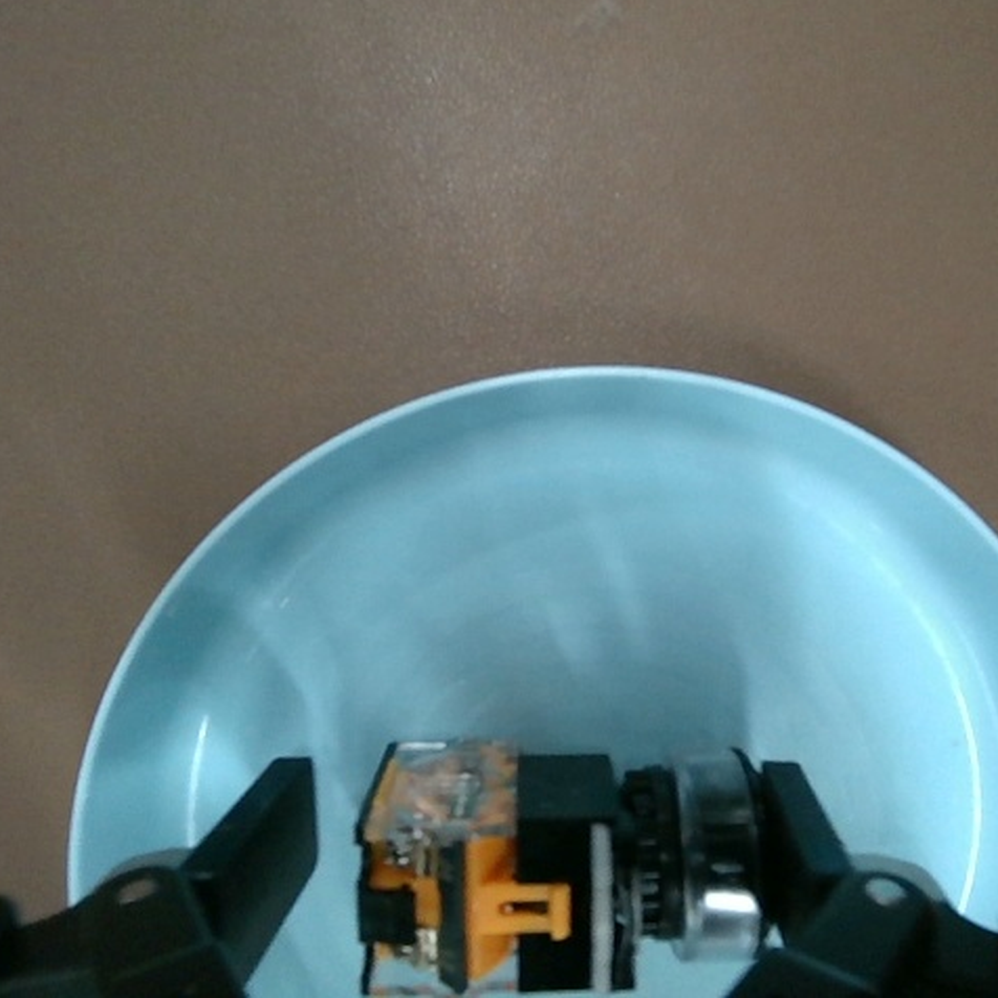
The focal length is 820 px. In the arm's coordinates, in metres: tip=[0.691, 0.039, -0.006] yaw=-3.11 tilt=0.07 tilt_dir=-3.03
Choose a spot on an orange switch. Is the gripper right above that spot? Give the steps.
Orange switch: at (518, 873)
Going straight down, the gripper lands at: (536, 811)
Gap right in the image ≈ -0.004 m
Gap up in the image ≈ 0.005 m, ignoring height (the point only appears below the landing spot because of the viewpoint)
Image right, in the arm's axes = (cos(yaw), sin(yaw)) = (cos(-3.11), sin(-3.11)) = (-1.000, -0.032)
Image up, in the arm's axes = (-sin(yaw), cos(yaw)) = (0.032, -1.000)
Move = gap right * image right + gap up * image up = -0.004 * (-1.000, -0.032) + 0.005 * (0.032, -1.000) = (0.004, -0.005) m
Goal = tip + move = (0.691, 0.039) + (0.004, -0.005) = (0.695, 0.034) m
Length of the move = sqrt(0.004^2 + (-0.005)^2) = 0.006 m
Lined up (within 0.02 m)? 0.006 < 0.02, so yes
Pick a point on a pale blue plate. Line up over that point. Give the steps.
Pale blue plate: at (581, 537)
Going straight down, the gripper lands at: (536, 811)
Gap right in the image ≈ 0.010 m
Gap up in the image ≈ 0.056 m
Image right, in the arm's axes = (cos(yaw), sin(yaw)) = (cos(-3.11), sin(-3.11)) = (-1.000, -0.032)
Image up, in the arm's axes = (-sin(yaw), cos(yaw)) = (0.032, -1.000)
Move = gap right * image right + gap up * image up = 0.010 * (-1.000, -0.032) + 0.056 * (0.032, -1.000) = (-0.008, -0.056) m
Goal = tip + move = (0.691, 0.039) + (-0.008, -0.056) = (0.683, -0.017) m
Length of the move = sqrt((-0.008)^2 + (-0.056)^2) = 0.057 m
Lined up already (within 0.02 m)? 0.057 >= 0.02, so no
